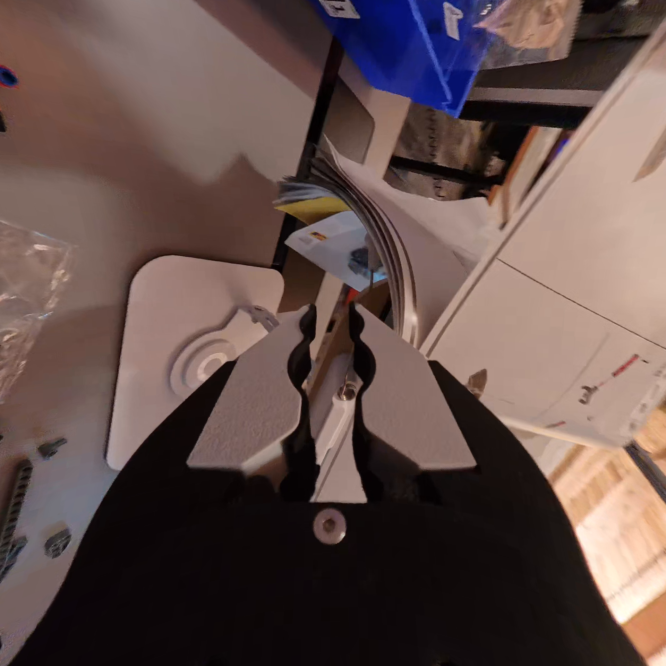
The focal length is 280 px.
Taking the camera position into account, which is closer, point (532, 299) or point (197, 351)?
point (532, 299)

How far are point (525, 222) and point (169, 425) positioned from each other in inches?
5.46

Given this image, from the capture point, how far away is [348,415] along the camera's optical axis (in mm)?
170

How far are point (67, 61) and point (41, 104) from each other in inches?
0.99

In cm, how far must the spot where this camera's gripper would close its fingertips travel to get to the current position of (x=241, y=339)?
20.5

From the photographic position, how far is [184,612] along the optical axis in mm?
40

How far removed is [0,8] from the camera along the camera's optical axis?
0.390 ft

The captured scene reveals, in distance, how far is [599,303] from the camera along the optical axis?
13.3 centimetres

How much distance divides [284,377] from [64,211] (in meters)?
0.183

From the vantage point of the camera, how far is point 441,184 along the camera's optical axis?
9.121ft

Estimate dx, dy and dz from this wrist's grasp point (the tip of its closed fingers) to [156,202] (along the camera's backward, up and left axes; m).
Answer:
(-0.046, 0.078, 0.126)

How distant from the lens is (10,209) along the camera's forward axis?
14.6 cm

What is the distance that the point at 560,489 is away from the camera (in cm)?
476.8

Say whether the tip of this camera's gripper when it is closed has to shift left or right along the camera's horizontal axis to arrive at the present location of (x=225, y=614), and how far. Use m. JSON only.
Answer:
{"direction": "left", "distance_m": 0.016}

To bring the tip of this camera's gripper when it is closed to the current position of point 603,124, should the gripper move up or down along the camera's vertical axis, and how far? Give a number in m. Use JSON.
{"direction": "up", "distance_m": 0.058}

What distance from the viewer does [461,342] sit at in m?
0.126

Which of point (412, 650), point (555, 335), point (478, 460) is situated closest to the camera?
point (412, 650)

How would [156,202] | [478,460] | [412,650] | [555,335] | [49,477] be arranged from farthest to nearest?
[49,477], [156,202], [555,335], [478,460], [412,650]

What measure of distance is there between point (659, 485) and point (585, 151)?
4.301m

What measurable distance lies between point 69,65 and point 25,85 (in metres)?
0.023

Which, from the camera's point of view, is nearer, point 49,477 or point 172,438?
point 172,438

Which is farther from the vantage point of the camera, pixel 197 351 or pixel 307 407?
pixel 197 351

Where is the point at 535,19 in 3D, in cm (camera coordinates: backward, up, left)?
(-19.3, 21.6, -14.0)

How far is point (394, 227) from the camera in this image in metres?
0.141

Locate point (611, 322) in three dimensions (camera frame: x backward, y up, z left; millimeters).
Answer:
(-139, 5, -138)

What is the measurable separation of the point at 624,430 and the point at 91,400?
15.06 inches

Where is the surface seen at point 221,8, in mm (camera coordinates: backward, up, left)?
(-177, 206, 71)
